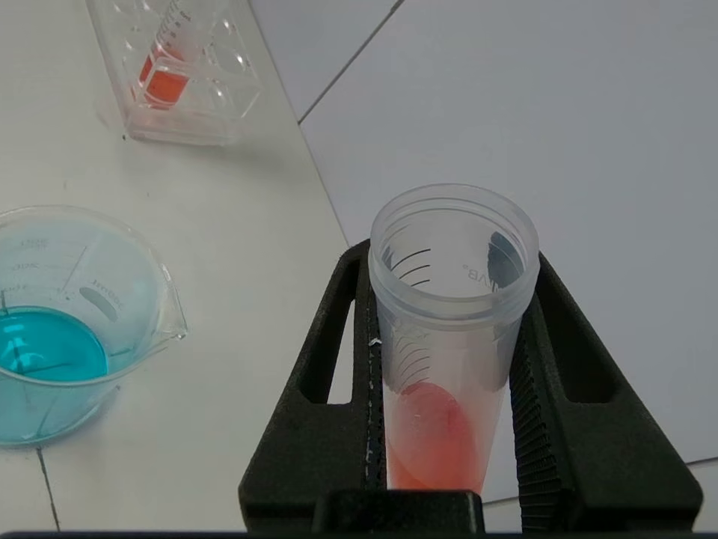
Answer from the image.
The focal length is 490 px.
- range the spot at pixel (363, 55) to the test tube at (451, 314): 40.5 centimeters
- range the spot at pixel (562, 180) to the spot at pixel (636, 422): 27.8 centimeters
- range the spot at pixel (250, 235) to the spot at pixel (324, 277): 7.4 centimeters
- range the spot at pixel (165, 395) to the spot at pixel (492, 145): 28.0 centimeters
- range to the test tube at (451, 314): 9.0 centimeters
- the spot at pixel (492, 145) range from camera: 35.5 centimeters
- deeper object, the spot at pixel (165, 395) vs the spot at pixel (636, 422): the spot at pixel (165, 395)
